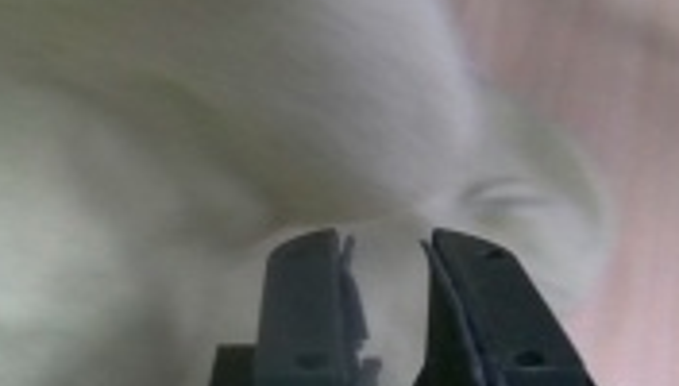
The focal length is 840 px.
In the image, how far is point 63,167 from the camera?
116 mm

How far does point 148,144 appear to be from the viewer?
4.98 inches

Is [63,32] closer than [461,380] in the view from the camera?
No

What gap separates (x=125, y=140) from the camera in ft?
0.41

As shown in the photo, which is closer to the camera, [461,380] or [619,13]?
[461,380]

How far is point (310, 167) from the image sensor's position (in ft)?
0.44

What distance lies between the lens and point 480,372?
0.07 meters

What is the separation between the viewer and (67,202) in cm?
11.6

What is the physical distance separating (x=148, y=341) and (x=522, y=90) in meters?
0.12

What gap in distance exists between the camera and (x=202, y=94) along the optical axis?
0.441 ft

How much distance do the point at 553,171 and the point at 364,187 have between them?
0.06m

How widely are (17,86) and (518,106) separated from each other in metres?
0.11

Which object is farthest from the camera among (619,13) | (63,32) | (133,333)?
(619,13)

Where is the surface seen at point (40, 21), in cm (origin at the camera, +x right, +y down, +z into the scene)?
(-4.5, -2.6, 12.6)

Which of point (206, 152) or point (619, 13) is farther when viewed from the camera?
point (619, 13)

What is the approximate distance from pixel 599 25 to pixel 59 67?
149mm

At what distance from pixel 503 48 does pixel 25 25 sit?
113 millimetres

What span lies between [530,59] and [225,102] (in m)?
0.09

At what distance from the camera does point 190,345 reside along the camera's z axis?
0.357 feet

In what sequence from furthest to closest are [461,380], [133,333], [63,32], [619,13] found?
[619,13] → [63,32] → [133,333] → [461,380]

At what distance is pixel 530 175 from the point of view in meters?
0.18

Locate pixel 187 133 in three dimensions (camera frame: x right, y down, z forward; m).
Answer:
(-0.024, -0.009, 0.131)

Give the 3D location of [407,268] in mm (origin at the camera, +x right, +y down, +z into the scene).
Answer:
(11, 12, 137)
